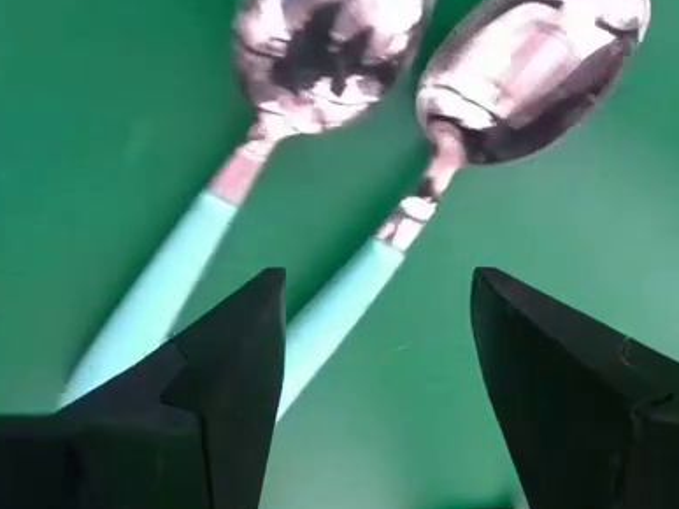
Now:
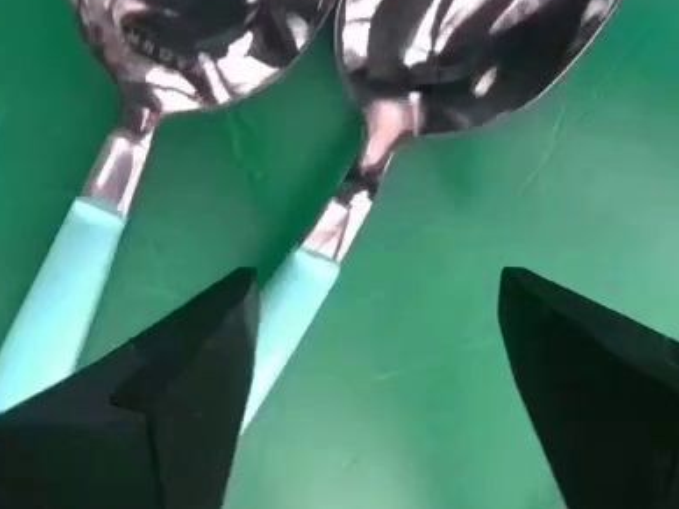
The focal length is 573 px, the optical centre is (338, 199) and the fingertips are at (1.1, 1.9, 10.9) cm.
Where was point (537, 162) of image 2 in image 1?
[550, 188]
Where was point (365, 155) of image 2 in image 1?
[430, 174]
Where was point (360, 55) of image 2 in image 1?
[436, 106]
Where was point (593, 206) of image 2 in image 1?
[585, 223]
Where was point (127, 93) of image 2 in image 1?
[257, 117]
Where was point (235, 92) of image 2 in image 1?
[338, 122]
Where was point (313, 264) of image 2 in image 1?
[385, 251]
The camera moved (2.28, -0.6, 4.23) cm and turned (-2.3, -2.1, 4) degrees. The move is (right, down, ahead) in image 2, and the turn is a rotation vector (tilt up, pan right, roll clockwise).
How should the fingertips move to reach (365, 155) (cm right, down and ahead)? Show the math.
In image 1: (430, 174)
Lens distortion: small
With the camera's turn undone = (430, 174) rotated by (2.3, 2.1, -4) degrees = (449, 144)
Parallax in x = 449 - 365 = 84 px
Pixels from centre = 449 - 338 = 111 px
Depth = (focal length * move right - pixels from centre * move ahead) / parallax = (573 * 2.28 - 111 * 4.23) / 84 = (1306.44 - 469.53) / 84 = 836.91 / 84 = 10.0 cm
Right of the camera = (x - centre x) * depth / focal length = (365 - 338) * 10.0 / 573 = 0.5 cm
Down from the camera = (y - centre y) * depth / focal length = (155 - 199) * 10.0 / 573 = -0.8 cm
From the fingertips = (right, down, depth) - fingertips = (0.5, -0.8, 10.0) - (1.1, 1.9, 10.9) = (-0.6, -2.7, -0.9) cm
Between the fingers? no
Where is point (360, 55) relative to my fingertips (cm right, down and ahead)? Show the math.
In image 1: (436, 106)
Lens distortion: small
With the camera's turn undone = (436, 106) rotated by (2.3, 2.1, -4) degrees = (451, 74)
Parallax in x = 451 - 360 = 91 px
Pixels from centre = 451 - 338 = 113 px
Depth = (focal length * move right - pixels from centre * move ahead) / parallax = (573 * 2.28 - 113 * 4.23) / 91 = (1306.44 - 477.99) / 91 = 828.45 / 91 = 9.1 cm
Right of the camera = (x - centre x) * depth / focal length = (360 - 338) * 9.1 / 573 = 0.3 cm
Down from the camera = (y - centre y) * depth / focal length = (55 - 199) * 9.1 / 573 = -2.3 cm
From the fingertips = (right, down, depth) - fingertips = (0.3, -2.3, 9.1) - (1.1, 1.9, 10.9) = (-0.8, -4.2, -1.8) cm
Between the fingers? no
